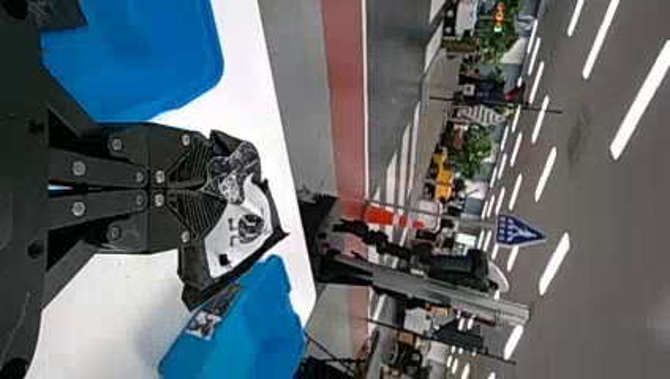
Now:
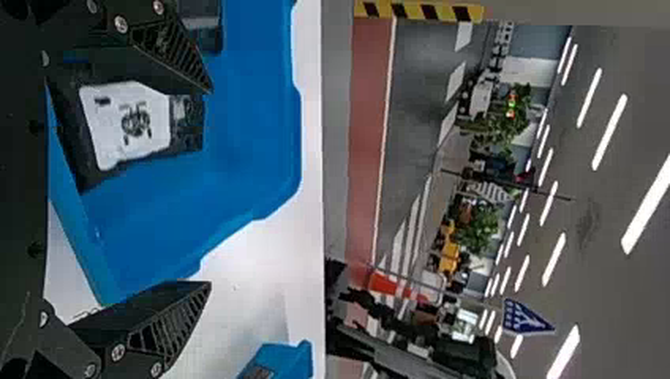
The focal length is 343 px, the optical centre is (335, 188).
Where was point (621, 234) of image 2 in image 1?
[611, 141]
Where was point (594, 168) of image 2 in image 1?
[586, 76]
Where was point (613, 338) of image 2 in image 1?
[601, 240]
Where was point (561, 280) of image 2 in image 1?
[554, 193]
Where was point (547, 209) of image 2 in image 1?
[538, 125]
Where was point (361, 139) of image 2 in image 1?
[340, 69]
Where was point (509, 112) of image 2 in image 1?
[497, 27]
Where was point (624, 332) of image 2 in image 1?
[611, 233]
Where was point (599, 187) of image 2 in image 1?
[590, 95]
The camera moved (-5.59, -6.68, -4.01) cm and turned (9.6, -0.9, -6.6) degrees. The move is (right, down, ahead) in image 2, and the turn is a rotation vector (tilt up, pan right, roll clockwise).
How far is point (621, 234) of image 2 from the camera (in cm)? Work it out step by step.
In image 1: (611, 141)
Lens distortion: small
Corrected for the turn = (611, 141) rotated by (-9.6, 0.9, 6.6) degrees = (620, 231)
Parallax in y = 231 − 234 = -3 px, too small to triangulate
Depth by eye ≈ 413.0 cm
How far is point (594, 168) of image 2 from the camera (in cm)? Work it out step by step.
In image 1: (586, 76)
Lens distortion: small
Corrected for the turn = (586, 76) rotated by (-9.6, 0.9, 6.6) degrees = (594, 165)
Parallax in y = 165 − 168 = -3 px, too small to triangulate
Depth by eye ≈ 562.0 cm
